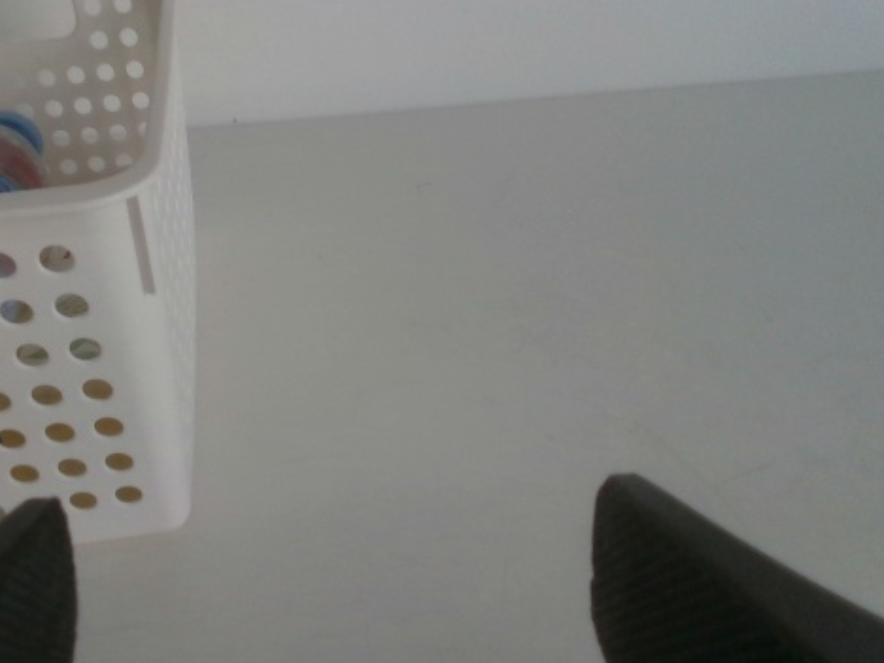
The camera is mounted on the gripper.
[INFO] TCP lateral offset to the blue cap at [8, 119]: left: 0.159 m
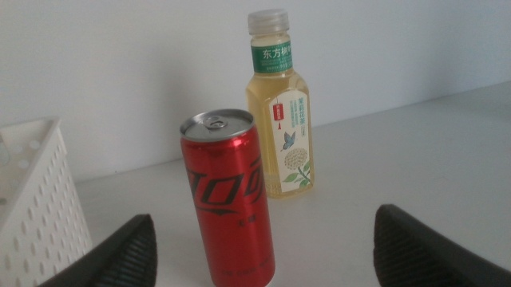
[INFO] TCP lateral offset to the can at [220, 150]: left: 0.027 m
